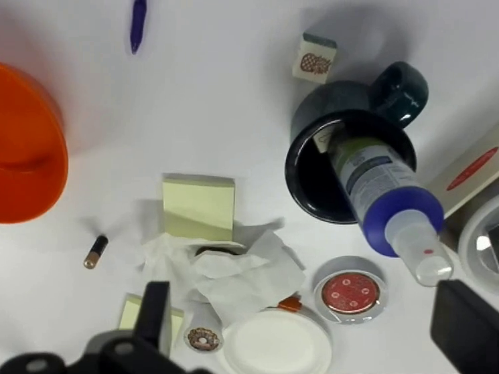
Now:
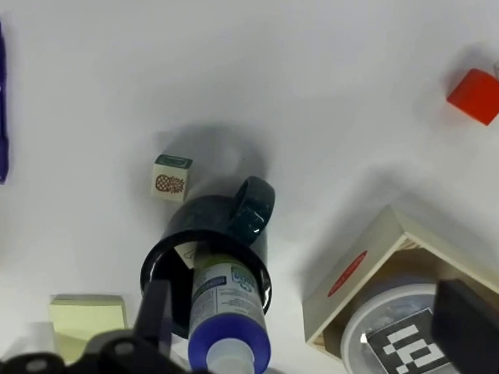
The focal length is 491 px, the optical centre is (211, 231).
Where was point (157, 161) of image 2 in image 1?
[304, 39]
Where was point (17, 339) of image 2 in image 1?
[123, 215]
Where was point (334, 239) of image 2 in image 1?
[459, 135]
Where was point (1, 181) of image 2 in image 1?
[133, 51]
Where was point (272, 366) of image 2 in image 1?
[366, 256]
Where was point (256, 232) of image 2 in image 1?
[406, 117]
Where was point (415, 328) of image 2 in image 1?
out of view
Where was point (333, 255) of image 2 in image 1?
[454, 151]
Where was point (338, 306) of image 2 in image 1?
[464, 199]
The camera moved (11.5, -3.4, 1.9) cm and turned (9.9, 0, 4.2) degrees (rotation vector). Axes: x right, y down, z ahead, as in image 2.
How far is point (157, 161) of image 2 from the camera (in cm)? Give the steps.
Match in image 1: (304, 39)
Lens distortion: small
Corrected for the turn = (304, 39) rotated by (-9.9, 0, -4.2) degrees = (289, 126)
Parallax in x = 289 - 157 = 132 px
Pixels from centre = 289 - 211 = 78 px
Depth = (focal length * move right - pixels from centre * move ahead) / parallax = (491 * 11.5 - 78 * 1.9) / 132 = (5646.5 - 148.2) / 132 = 5498.3 / 132 = 41.7 cm
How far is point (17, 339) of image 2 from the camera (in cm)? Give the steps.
Match in image 1: (123, 215)
Lens distortion: small
Corrected for the turn = (123, 215) rotated by (-9.9, 0, -4.2) degrees = (124, 307)
Parallax in x = 124 - 17 = 107 px
Pixels from centre = 124 - 211 = -87 px
Depth = (focal length * move right - pixels from centre * move ahead) / parallax = (491 * 11.5 - (-87) * 1.9) / 107 = (5646.5 - (-165.3)) / 107 = 5811.8 / 107 = 54.3 cm
